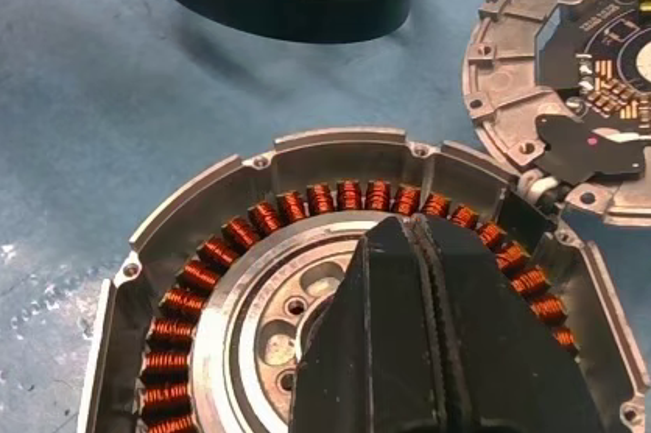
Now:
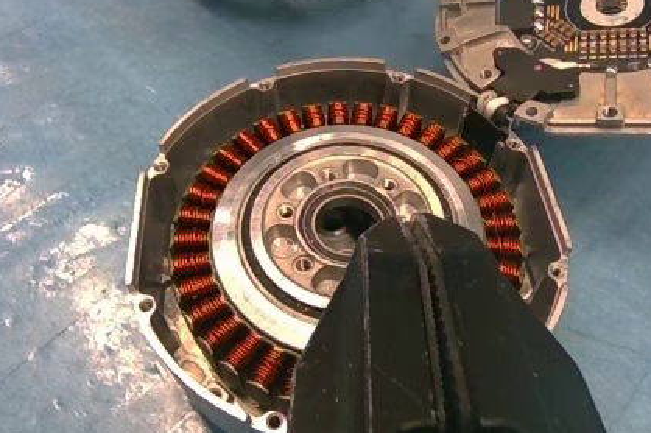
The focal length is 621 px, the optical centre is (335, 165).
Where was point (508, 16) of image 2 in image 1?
[550, 73]
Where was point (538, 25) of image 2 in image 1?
[586, 85]
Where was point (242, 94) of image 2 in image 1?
[233, 174]
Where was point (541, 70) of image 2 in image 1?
[596, 144]
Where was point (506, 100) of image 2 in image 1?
[554, 182]
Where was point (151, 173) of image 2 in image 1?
[120, 279]
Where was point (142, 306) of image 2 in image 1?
out of view
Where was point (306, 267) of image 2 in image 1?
hidden
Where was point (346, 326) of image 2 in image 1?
on the gripper
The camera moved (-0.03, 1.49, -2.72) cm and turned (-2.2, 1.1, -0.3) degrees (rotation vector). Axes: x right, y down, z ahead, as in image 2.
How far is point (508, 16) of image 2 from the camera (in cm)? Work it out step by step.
Same point in image 1: (550, 73)
Lens distortion: small
With the camera's turn undone = (550, 73) rotated by (2.2, -1.1, 0.3) degrees = (539, 50)
Parallax in y = 50 - 16 = 34 px
Pixels from centre = 50 - 165 = -115 px
Depth = (focal length * move down - pixels from centre * move ahead) / parallax = (621 * 1.49 - (-115) * (-2.72)) / 34 = (925.29 - 312.8) / 34 = 612.49 / 34 = 18.0 cm
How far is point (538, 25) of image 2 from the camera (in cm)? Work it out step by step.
Same point in image 1: (586, 85)
Lens distortion: small
With the camera's turn undone = (586, 85) rotated by (2.2, -1.1, 0.3) degrees = (574, 63)
Parallax in y = 63 - 25 = 38 px
Pixels from centre = 63 - 165 = -102 px
Depth = (focal length * move down - pixels from centre * move ahead) / parallax = (621 * 1.49 - (-102) * (-2.72)) / 38 = (925.29 - 277.44) / 38 = 647.85 / 38 = 17.0 cm
